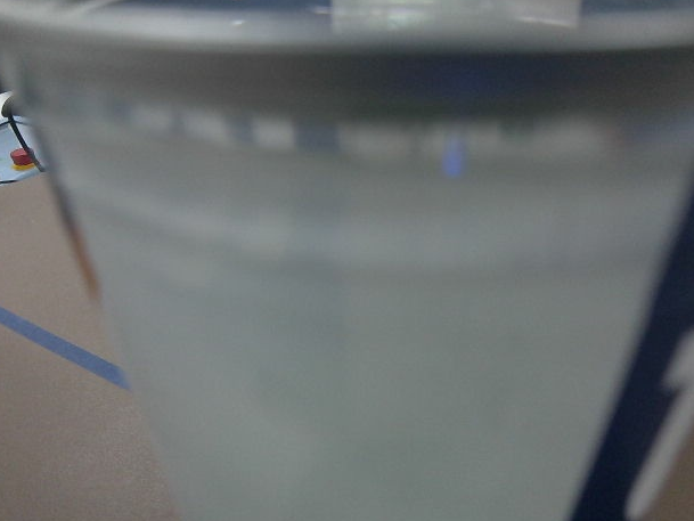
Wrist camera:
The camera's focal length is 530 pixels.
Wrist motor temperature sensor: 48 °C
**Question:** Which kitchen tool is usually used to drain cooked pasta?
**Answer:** A colander

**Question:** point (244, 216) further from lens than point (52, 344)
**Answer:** No

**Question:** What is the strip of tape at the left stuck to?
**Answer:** The strip of tape is on the brownish floor.

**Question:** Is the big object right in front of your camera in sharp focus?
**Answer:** No, the big object close to the camera is blurry.

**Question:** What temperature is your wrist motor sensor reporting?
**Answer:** 48 °C

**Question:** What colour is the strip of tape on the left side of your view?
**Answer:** The strip of tape is blue.

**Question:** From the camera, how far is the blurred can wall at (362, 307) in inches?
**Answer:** 7.9 in

